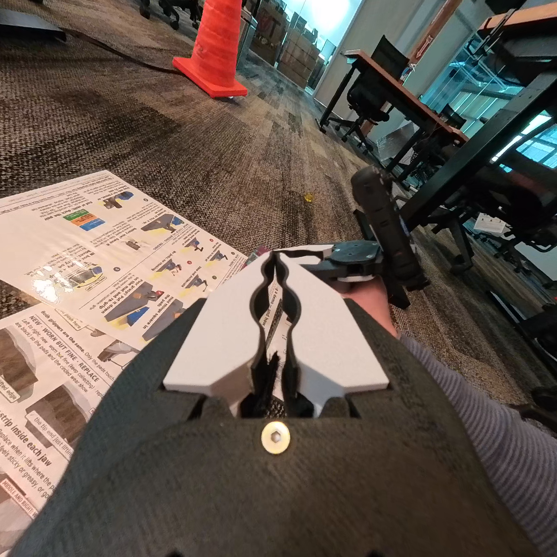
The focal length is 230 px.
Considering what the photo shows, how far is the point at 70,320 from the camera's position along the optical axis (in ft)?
0.91

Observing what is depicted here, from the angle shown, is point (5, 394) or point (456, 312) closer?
point (5, 394)

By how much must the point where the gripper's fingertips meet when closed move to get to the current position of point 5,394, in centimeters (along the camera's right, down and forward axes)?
(-25.4, 12.2, 6.4)

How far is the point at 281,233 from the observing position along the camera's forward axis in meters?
0.66

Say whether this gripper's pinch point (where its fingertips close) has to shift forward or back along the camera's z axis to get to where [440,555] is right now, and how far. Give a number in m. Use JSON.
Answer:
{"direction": "back", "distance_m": 0.115}

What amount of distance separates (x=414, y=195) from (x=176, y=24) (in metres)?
2.53

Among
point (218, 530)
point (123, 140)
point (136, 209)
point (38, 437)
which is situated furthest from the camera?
point (123, 140)

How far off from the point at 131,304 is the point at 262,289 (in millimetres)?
300

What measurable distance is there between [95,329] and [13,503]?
0.15 metres

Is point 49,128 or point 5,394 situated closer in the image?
point 5,394

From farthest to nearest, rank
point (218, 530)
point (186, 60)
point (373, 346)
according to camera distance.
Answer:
point (186, 60)
point (373, 346)
point (218, 530)

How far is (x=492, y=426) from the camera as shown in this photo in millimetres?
207

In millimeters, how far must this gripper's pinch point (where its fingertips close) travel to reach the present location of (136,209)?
415

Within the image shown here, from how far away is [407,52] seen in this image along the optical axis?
189.52 inches

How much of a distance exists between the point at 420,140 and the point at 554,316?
2.38 metres

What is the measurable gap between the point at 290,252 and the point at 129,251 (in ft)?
0.88

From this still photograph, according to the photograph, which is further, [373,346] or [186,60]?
[186,60]

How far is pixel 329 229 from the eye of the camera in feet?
2.78

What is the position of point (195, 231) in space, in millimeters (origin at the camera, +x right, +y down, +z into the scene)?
(-173, -98, 490)

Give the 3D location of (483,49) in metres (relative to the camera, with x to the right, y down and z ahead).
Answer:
(0.608, -0.680, 0.694)

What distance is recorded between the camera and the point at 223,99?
130.1cm

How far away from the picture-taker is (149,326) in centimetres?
31.9

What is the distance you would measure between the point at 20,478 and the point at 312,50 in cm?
698.0

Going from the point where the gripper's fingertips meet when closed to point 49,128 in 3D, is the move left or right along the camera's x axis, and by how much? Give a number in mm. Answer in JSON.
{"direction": "left", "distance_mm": 459}

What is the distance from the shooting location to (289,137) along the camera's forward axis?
1497 mm

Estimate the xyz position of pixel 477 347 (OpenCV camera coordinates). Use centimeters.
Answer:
(71.5, 24.8, 83.9)

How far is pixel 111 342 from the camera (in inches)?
11.22
